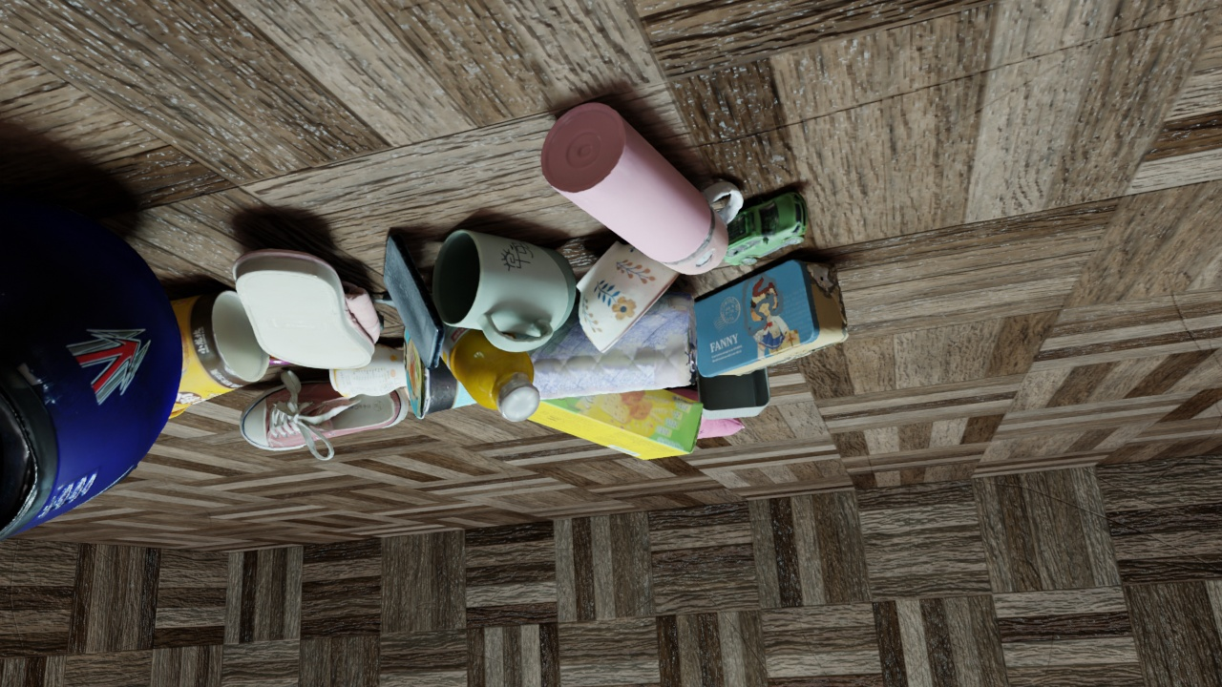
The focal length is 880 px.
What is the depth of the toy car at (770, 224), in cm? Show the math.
Opposite edges: (723, 259), (808, 221)
Actual span across the view ≈ 7.8 cm
Span in the image = √((808 - 723)² + (259 - 221)²) = 93 px
Depth = focal length × actual span / span in the image = 880 × 7.8 / 93 = 73.8 cm
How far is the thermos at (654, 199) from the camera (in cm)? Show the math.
Opposite edges: (549, 131), (728, 244)
Actual span across the view ≈ 15.8 cm
Span in the image = √((728 - 549)² + (244 - 131)²) = 212 px
Depth = focal length × actual span / span in the image = 880 × 15.8 / 212 = 65.6 cm
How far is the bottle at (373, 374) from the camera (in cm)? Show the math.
Opposite edges: (332, 387), (404, 359)
Actual span across the view ≈ 9.1 cm
Span in the image = √((404 - 332)² + (387 - 359)²) = 77 px
Depth = focal length × actual span / span in the image = 880 × 9.1 / 77 = 104.0 cm
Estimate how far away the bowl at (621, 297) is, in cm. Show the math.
Opposite edges: (665, 265), (591, 342)
Actual span across the view ≈ 9.7 cm
Span in the image = √((665 - 591)² + (342 - 265)²) = 107 px
Depth = focal length × actual span / span in the image = 880 × 9.7 / 107 = 79.8 cm
